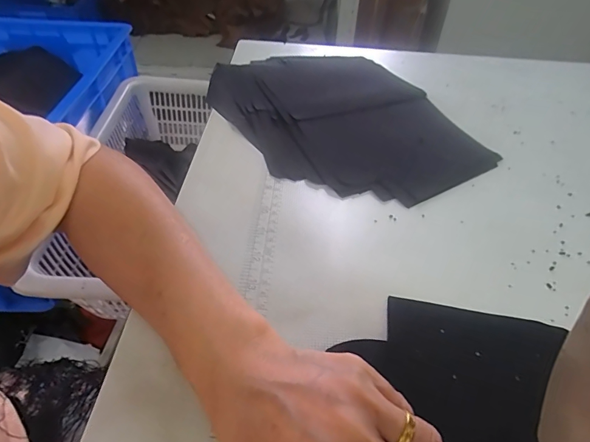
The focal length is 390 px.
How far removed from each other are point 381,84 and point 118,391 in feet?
1.425

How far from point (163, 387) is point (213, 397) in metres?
0.053

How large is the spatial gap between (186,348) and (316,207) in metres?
0.171

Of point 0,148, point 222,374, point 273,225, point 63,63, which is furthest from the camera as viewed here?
point 63,63

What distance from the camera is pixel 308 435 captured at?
15.2 centimetres

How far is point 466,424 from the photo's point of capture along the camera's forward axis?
225 mm

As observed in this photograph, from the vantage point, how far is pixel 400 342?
24.3 centimetres

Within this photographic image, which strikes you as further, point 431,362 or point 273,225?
point 273,225

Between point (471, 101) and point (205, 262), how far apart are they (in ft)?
1.362

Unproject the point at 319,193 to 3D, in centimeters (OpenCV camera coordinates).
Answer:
(2.2, -2.4, 34.4)

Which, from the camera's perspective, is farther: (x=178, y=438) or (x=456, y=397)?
(x=456, y=397)

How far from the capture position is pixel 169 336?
0.683 feet

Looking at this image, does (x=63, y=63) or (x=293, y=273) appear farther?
(x=63, y=63)

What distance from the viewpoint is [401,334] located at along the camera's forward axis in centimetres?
24.8

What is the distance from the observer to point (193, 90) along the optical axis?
707mm

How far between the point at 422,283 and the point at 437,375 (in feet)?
0.209

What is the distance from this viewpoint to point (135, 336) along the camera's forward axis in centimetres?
24.1

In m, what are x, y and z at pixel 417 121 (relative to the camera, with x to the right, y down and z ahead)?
(0.130, -0.105, 0.410)

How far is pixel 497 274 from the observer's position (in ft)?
0.934

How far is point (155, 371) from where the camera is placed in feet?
0.736

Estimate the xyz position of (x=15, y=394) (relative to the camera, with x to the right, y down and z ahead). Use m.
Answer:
(-0.246, 0.153, 0.347)

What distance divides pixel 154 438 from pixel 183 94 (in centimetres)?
63.0

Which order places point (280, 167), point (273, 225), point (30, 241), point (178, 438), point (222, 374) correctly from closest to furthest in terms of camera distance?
point (222, 374)
point (178, 438)
point (30, 241)
point (273, 225)
point (280, 167)
